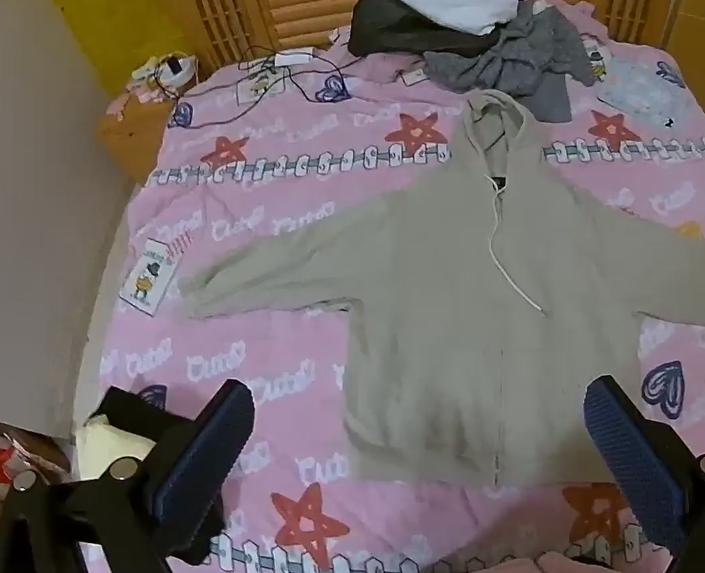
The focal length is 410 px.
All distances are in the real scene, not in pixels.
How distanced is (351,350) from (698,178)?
996mm

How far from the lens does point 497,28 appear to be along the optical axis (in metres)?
0.945

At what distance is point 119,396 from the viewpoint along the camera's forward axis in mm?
807

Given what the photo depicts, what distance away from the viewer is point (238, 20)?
4.008 feet

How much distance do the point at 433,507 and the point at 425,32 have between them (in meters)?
1.153

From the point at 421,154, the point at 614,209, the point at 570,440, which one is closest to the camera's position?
the point at 570,440

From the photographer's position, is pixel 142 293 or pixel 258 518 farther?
pixel 142 293

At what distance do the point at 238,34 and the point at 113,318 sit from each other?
1060mm

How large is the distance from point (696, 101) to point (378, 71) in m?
1.017

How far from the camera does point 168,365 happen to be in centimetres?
90.1

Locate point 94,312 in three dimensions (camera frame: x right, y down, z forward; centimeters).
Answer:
(-117.2, 12.7, 159.1)

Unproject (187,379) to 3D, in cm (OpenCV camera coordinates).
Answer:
(-38.2, 21.1, 87.3)

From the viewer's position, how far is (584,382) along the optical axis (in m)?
0.671

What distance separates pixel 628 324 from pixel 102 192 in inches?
80.13

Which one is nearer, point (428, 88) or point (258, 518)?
point (258, 518)

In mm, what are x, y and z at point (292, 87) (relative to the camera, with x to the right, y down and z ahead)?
(-212, -630, 1206)

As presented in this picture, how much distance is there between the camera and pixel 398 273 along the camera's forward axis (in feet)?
2.838

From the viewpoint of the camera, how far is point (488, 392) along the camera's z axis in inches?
28.19

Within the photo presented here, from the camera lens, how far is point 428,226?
2.927 feet

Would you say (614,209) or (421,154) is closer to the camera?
(614,209)

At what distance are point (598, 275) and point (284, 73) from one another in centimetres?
113.5

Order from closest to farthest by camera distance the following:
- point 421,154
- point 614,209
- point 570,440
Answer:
1. point 570,440
2. point 614,209
3. point 421,154

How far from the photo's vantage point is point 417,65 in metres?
1.031
